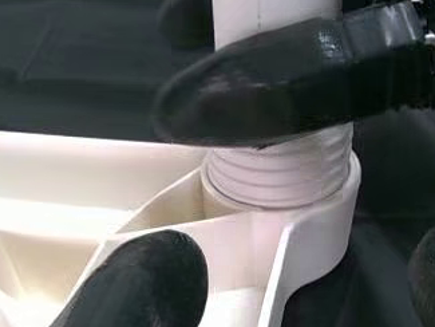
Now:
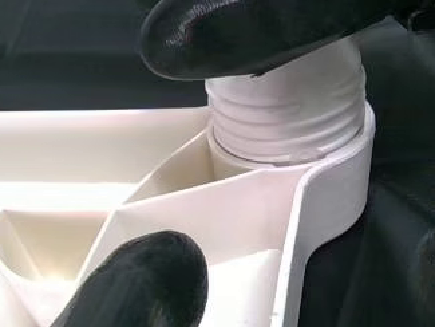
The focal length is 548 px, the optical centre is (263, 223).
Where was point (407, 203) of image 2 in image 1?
[393, 256]
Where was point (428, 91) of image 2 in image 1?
[420, 149]
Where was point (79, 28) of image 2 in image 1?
[88, 55]
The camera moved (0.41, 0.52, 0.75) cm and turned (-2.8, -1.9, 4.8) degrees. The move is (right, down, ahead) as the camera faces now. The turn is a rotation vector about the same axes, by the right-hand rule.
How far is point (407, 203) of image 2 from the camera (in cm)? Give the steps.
In image 1: (393, 256)
Lens distortion: small
Corrected for the turn = (393, 256) rotated by (2.8, 1.9, -4.8) degrees = (413, 218)
Disparity in y = 218 - 203 = 15 px
Pixels from centre = 218 - 223 = -5 px
Depth = (focal length * move down - pixels from centre * move ahead) / disparity = (548 * 0.52 - (-5) * 0.75) / 15 = (284.96 - (-3.75)) / 15 = 288.71 / 15 = 19.2 cm
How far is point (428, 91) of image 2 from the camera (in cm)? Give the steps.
In image 1: (420, 149)
Lens distortion: small
Corrected for the turn = (420, 149) rotated by (2.8, 1.9, -4.8) degrees = (433, 107)
Disparity in y = 107 - 91 = 16 px
Pixels from centre = 107 - 223 = -116 px
Depth = (focal length * move down - pixels from centre * move ahead) / disparity = (548 * 0.52 - (-116) * 0.75) / 16 = (284.96 - (-87)) / 16 = 371.96 / 16 = 23.2 cm
